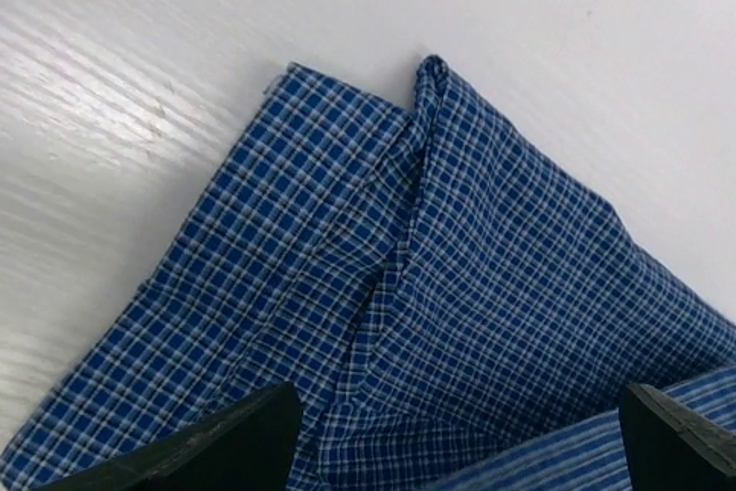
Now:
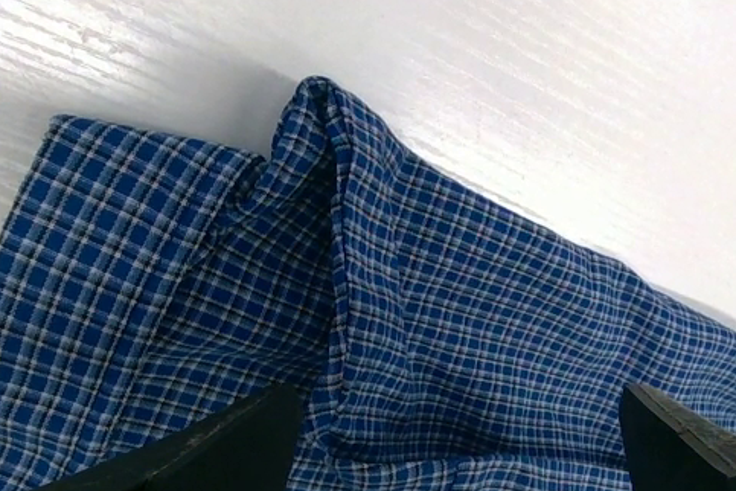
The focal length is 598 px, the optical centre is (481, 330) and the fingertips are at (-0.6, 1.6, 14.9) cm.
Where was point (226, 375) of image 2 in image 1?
[334, 322]
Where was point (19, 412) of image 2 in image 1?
[173, 339]
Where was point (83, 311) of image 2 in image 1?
[253, 249]
